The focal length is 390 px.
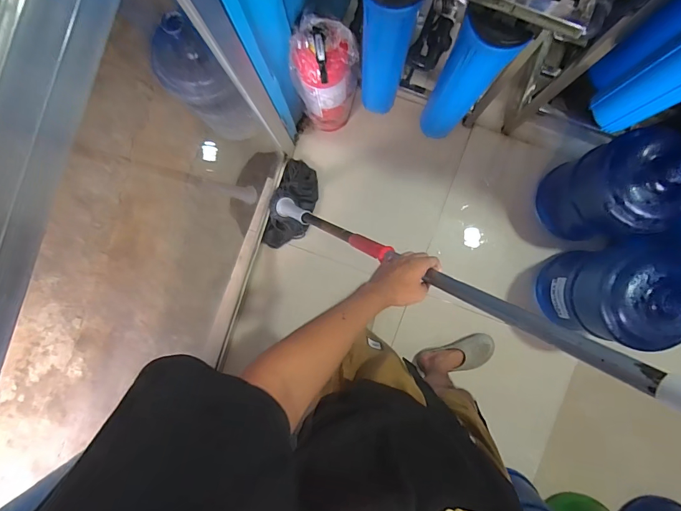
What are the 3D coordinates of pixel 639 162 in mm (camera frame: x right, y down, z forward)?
(735, -227, 942)

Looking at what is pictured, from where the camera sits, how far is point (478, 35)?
2.204 ft

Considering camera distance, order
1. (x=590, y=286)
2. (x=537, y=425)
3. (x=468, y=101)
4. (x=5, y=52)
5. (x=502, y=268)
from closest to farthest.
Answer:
(x=5, y=52), (x=468, y=101), (x=590, y=286), (x=537, y=425), (x=502, y=268)

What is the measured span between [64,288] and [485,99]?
147.4cm

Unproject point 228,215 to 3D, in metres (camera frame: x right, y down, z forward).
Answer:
(-0.372, -0.131, 1.288)

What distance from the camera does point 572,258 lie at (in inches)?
45.99

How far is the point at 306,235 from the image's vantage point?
1276 millimetres

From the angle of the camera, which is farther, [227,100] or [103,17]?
[227,100]

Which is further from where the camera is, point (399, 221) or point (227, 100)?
point (399, 221)

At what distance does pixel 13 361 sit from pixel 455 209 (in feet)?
5.12

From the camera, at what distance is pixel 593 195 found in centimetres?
102.1

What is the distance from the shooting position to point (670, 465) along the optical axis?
144.8cm

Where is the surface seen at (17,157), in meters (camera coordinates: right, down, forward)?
(-0.287, -0.087, 0.348)

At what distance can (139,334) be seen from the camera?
4.339 feet

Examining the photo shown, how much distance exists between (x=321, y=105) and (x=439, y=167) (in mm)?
515

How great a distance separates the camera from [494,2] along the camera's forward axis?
2.025 feet

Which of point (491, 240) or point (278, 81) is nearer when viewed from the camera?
point (278, 81)

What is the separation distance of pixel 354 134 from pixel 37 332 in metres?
1.22

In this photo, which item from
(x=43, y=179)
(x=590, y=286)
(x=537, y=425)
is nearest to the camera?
(x=43, y=179)

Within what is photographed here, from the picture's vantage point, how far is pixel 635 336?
2.979ft

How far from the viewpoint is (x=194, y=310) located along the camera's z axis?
1.32m

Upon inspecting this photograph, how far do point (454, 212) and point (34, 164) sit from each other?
4.139 ft

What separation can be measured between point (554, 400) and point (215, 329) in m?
1.14
